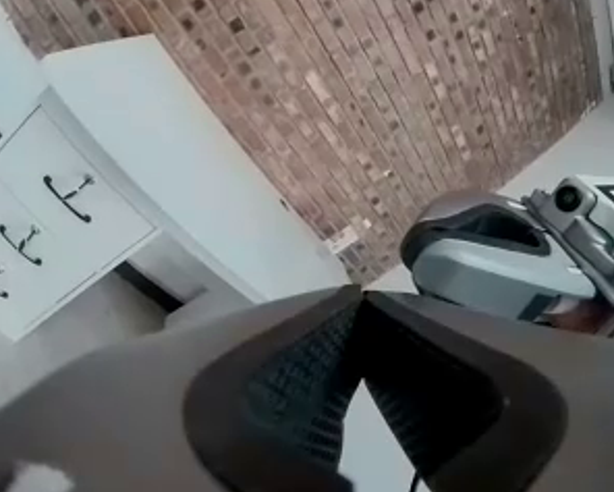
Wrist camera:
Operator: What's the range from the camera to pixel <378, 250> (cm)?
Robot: 153.8
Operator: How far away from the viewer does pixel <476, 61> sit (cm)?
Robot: 99.3
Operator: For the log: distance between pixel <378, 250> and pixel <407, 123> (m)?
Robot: 0.651
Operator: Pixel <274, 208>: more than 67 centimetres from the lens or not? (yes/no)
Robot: yes
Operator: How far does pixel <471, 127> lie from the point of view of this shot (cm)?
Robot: 119.1
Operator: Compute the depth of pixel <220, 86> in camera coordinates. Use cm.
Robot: 93.0
